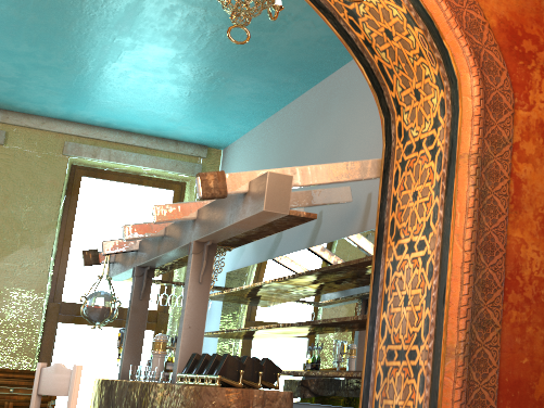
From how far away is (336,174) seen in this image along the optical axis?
6.54 m

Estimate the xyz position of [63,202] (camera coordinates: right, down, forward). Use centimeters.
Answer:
(-261, -3, 1258)

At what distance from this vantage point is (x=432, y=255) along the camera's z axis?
221 inches

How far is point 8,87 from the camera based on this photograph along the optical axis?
1135 centimetres

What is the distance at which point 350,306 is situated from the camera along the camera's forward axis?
26.2ft

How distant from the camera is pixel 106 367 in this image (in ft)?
40.8

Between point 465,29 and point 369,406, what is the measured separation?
251cm

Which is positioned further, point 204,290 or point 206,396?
point 204,290

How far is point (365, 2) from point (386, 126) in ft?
3.09

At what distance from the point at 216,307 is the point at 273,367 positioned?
5.56 metres

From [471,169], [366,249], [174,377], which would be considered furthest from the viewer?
[366,249]

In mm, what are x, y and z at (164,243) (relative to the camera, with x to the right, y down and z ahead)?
(-904, 349, 8484)

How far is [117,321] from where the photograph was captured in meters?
12.6

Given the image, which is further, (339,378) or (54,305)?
(54,305)

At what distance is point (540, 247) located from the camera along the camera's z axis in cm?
556

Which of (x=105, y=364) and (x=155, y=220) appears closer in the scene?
(x=155, y=220)

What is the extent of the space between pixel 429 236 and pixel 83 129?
25.5 ft

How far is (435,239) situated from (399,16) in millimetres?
1464

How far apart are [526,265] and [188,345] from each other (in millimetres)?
2916

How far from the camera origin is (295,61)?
933 centimetres

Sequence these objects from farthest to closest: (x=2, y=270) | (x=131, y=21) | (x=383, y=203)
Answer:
(x=2, y=270)
(x=131, y=21)
(x=383, y=203)

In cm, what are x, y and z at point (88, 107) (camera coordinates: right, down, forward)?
(-220, -118, 1185)

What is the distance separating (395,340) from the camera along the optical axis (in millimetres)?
5896
